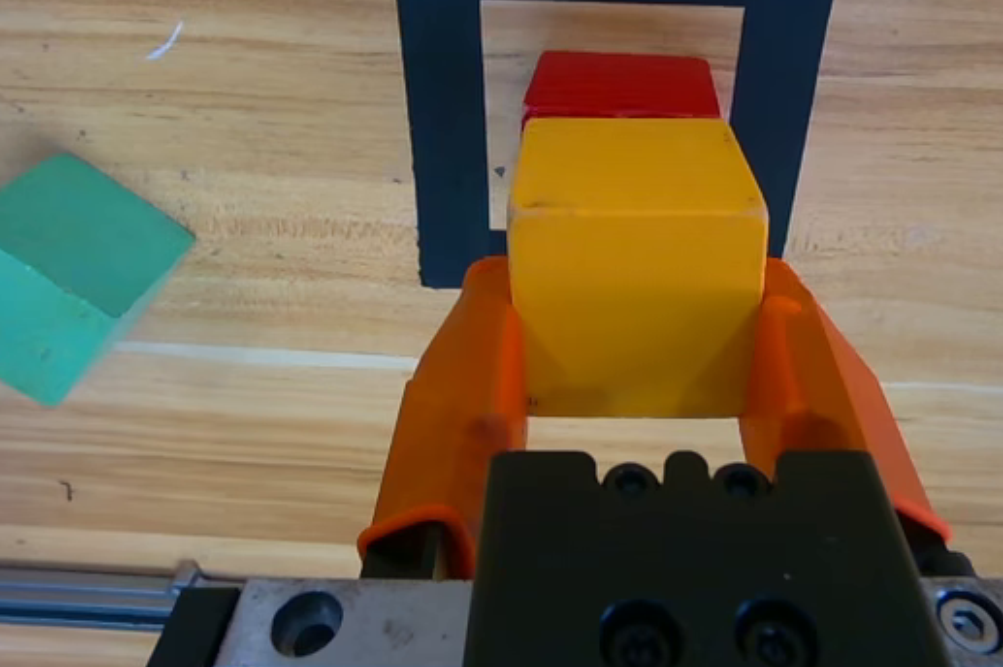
breadth of the yellow block seen at (635, 216) (inches)	1.6
front-most of the yellow block seen at (635, 216), the red block seen at (575, 82)	yellow block
